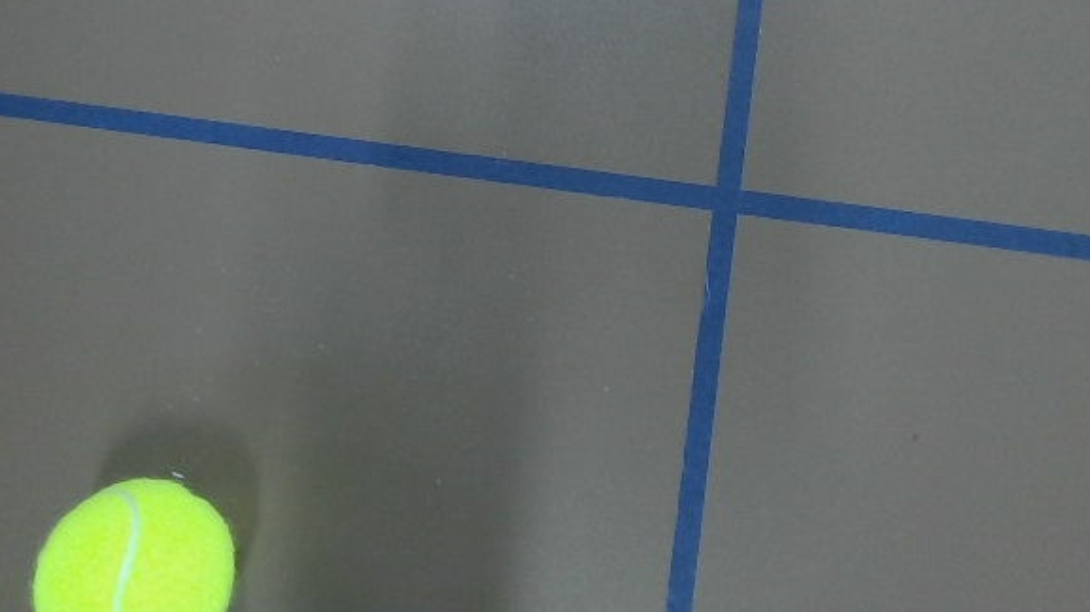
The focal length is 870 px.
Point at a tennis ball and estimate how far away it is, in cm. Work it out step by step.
Position in the image: (135, 571)
Edges: (36, 568), (233, 568)
Apparent span = 233 - 36 = 197 px
True span ≈ 6.7 cm
Distance = focal length · true span / apparent span = 870 · 6.7 / 197 = 29.6 cm
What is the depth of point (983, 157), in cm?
35.6
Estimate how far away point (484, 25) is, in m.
0.375
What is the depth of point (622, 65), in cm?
37.0
